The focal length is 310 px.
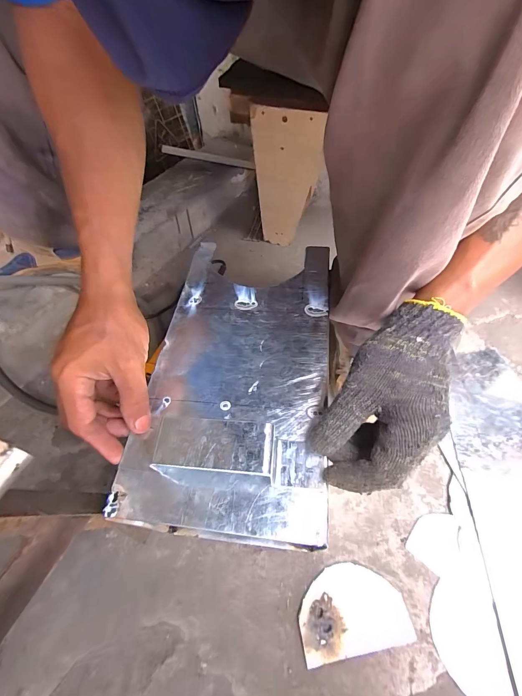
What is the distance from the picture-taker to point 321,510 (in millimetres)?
246

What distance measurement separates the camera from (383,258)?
0.209 metres

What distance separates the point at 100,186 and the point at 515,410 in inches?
23.69

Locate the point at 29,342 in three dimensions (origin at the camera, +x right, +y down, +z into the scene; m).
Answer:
(-0.375, -0.009, 0.504)

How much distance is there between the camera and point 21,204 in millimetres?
420

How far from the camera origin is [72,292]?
21.05 inches

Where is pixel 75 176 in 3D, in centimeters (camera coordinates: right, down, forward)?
(-15.5, -14.3, 26.1)

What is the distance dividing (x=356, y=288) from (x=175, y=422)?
206 mm

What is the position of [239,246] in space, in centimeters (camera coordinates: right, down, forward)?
(-4.9, -23.6, 72.6)

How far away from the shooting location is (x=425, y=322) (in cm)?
24.0

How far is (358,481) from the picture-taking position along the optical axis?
0.231 metres

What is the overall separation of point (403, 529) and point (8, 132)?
2.208ft

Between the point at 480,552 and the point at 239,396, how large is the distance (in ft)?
1.139

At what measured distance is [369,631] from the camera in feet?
1.110

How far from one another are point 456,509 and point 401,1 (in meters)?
0.479

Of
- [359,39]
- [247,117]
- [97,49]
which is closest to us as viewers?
[359,39]

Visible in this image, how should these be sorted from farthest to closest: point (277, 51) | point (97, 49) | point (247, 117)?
point (247, 117) → point (277, 51) → point (97, 49)

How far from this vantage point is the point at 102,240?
263mm

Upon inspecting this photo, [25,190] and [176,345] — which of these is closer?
[176,345]

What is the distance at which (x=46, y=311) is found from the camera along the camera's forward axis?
0.513m

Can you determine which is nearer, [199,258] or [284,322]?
[284,322]

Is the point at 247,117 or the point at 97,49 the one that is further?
the point at 247,117

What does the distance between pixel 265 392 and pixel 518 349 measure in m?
0.495
